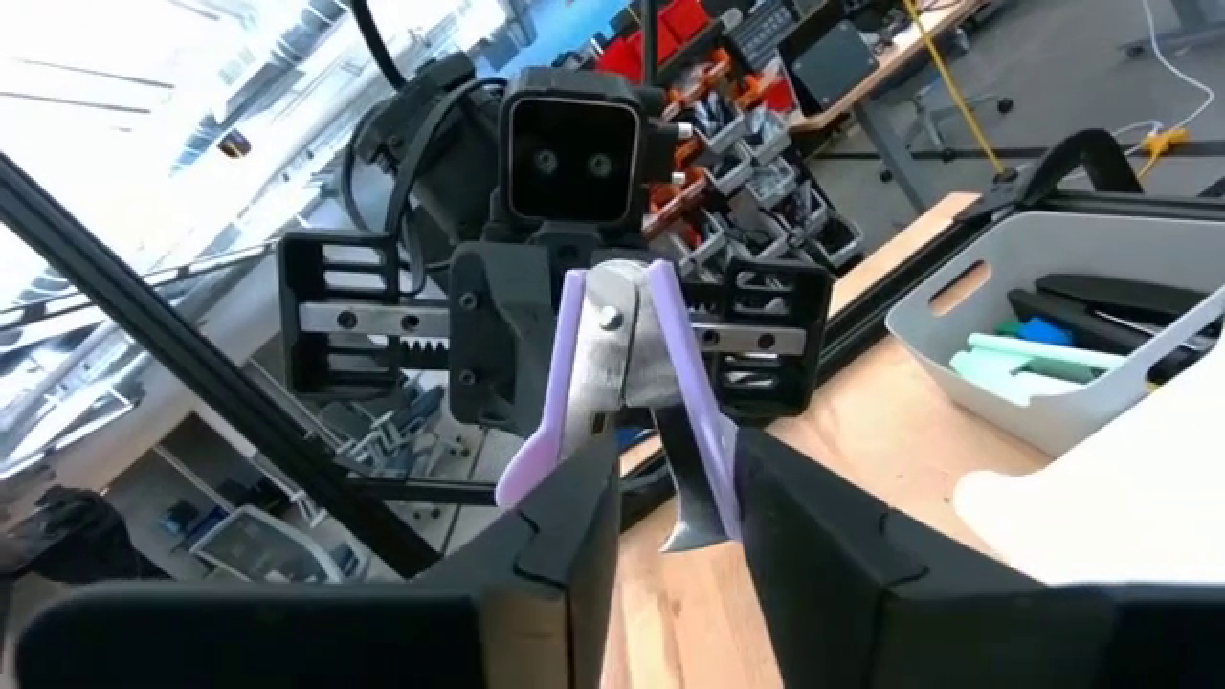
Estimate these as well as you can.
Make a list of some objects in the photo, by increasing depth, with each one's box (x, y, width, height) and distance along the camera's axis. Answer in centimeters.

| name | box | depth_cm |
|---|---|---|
| blue object | [1016, 318, 58, 28] | 43.5 |
| gray plastic bin | [886, 212, 339, 244] | 46.7 |
| wooden desk | [603, 193, 446, 496] | 49.0 |
| gray plastic bin | [748, 105, 43, 60] | 207.4 |
| gray plastic bin | [697, 113, 51, 40] | 207.7 |
| gray plastic bin | [702, 144, 50, 51] | 210.8 |
| red plastic bin | [764, 78, 32, 35] | 213.3 |
| gray plastic bin | [746, 159, 52, 52] | 214.8 |
| office chair | [189, 505, 182, 79] | 303.5 |
| office chair | [873, 27, 141, 155] | 344.9 |

